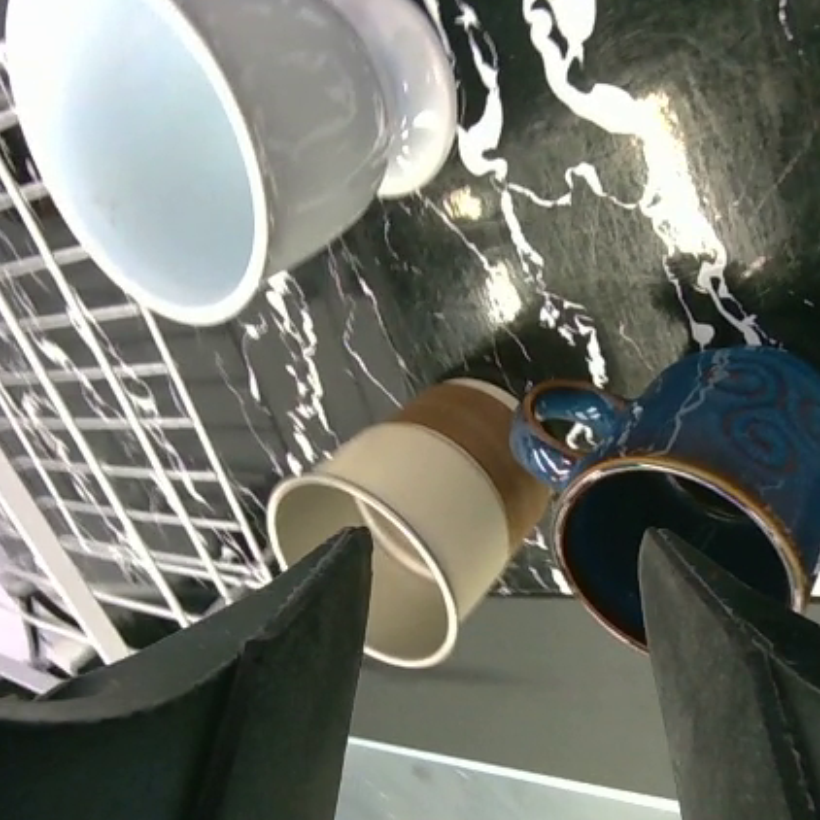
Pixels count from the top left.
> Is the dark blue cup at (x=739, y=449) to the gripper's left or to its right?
Right
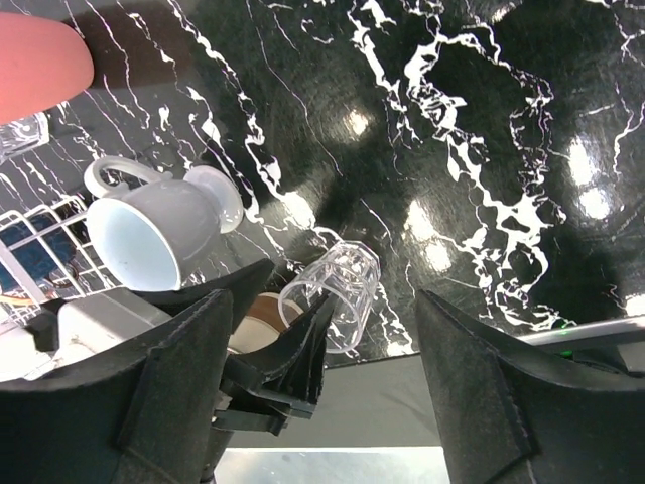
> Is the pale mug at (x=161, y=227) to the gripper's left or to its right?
Left
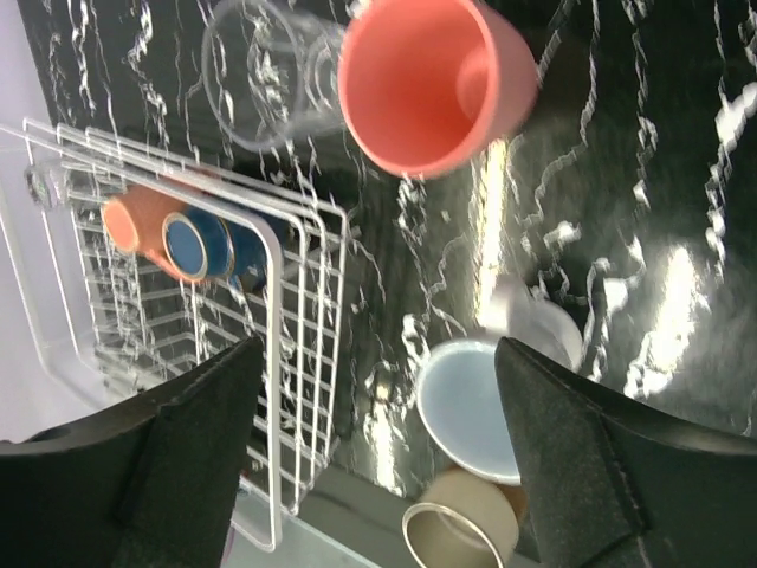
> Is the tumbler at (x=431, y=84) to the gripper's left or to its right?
Right
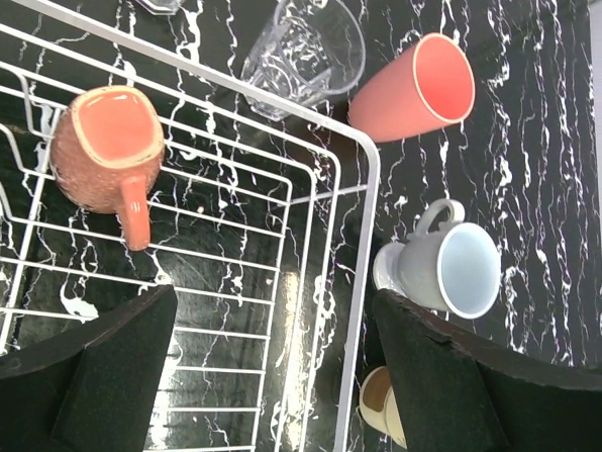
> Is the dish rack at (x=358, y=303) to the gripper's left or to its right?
Right
